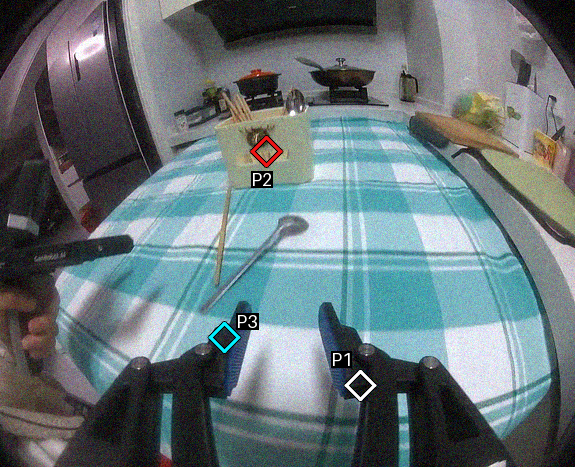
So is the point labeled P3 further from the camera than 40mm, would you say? yes
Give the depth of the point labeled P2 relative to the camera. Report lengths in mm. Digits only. 341
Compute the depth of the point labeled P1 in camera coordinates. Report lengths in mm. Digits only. 63
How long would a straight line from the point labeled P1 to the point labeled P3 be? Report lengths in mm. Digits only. 58
